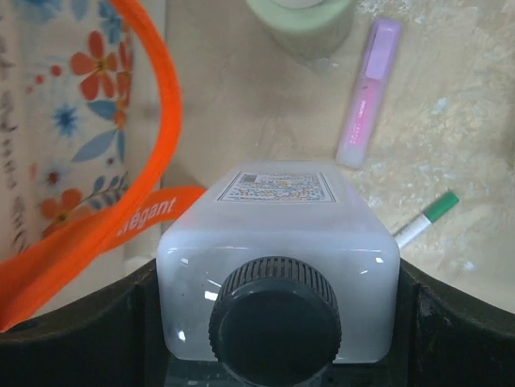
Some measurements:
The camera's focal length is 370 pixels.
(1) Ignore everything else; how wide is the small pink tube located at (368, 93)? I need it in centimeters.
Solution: It measures about 2.4 cm.
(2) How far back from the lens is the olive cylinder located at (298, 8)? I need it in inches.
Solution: Estimated at 7.1 in.
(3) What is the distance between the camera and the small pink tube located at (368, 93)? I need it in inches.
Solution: Around 11.8 in.
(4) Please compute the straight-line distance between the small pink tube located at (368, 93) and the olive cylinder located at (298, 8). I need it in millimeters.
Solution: The distance is about 136 mm.
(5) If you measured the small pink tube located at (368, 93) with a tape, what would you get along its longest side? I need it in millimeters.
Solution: Around 119 mm, longest side.
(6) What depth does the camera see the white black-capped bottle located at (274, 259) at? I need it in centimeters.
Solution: It's 10.0 cm away.
